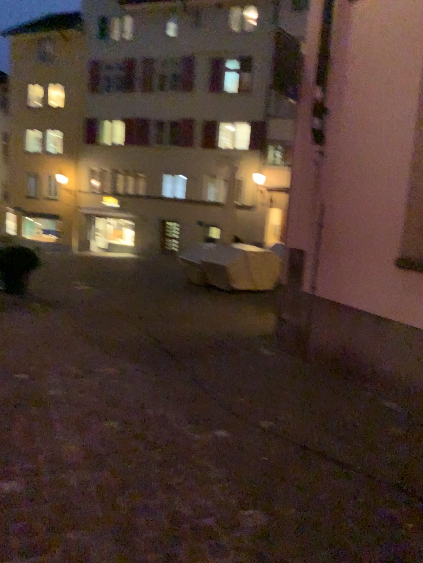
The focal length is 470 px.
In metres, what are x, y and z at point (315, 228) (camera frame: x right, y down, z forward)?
(0.98, -0.44, 4.39)

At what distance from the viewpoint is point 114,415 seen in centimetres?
308

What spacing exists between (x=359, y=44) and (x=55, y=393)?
3.71 m

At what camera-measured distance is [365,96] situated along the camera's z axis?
3789 millimetres

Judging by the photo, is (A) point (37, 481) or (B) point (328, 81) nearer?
(A) point (37, 481)

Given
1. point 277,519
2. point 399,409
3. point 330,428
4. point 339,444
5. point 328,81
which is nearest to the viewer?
point 277,519

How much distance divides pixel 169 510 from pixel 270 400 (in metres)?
1.55

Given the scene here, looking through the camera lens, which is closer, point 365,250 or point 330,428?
point 330,428

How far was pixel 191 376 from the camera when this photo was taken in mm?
3994

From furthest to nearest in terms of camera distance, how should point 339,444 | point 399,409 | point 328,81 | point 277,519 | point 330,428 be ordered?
point 328,81
point 399,409
point 330,428
point 339,444
point 277,519

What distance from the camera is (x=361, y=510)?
2.13 meters

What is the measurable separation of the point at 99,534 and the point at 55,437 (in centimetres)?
93

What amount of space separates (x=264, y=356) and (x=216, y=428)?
1687 mm

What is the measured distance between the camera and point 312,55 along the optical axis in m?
4.14

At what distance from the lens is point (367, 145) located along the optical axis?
3746 millimetres

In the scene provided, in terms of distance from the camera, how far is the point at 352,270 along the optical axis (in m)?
3.95

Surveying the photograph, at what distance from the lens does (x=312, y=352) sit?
428 cm

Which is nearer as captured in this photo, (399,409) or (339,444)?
(339,444)

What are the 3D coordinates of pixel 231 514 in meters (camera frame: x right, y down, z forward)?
(0.09, 1.06, 2.06)

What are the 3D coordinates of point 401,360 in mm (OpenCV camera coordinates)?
(1481, 666, 3637)

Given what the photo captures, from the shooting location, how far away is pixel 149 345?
474 centimetres

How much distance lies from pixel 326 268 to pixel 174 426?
2.12m

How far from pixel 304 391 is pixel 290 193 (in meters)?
1.85
